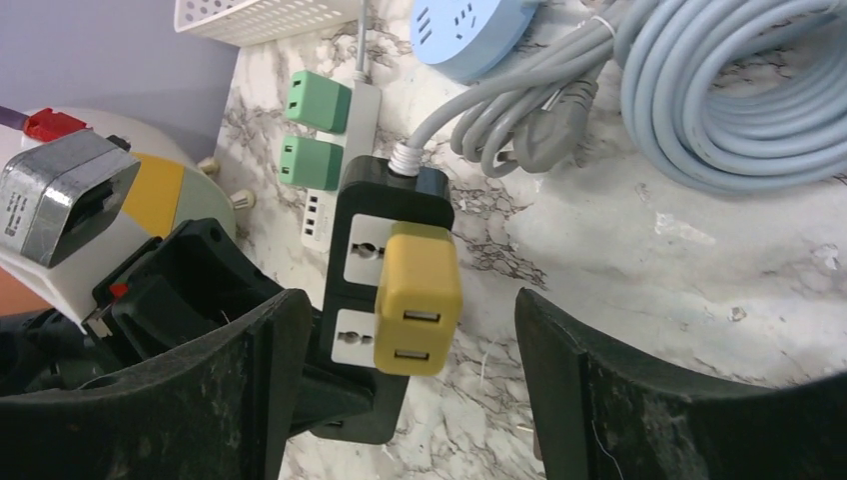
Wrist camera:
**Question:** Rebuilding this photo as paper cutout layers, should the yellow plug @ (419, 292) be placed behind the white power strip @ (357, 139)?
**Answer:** no

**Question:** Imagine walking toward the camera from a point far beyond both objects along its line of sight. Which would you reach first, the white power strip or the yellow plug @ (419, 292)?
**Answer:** the white power strip

